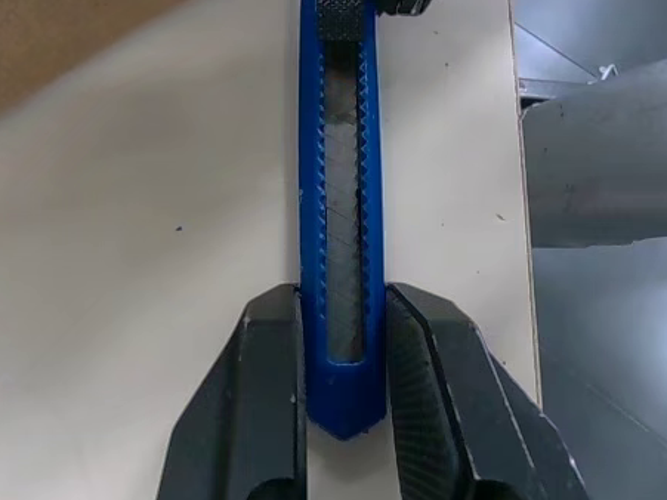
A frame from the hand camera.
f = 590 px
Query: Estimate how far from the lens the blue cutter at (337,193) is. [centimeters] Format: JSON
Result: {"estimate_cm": 10.7}
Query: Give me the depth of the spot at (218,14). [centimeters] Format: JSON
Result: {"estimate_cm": 12.6}
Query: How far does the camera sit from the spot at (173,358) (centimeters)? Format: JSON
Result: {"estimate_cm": 10.3}
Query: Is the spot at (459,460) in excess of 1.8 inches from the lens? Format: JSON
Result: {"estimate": true}
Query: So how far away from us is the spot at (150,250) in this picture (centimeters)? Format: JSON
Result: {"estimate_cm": 10.9}
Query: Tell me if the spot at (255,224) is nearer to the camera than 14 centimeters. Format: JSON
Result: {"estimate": true}
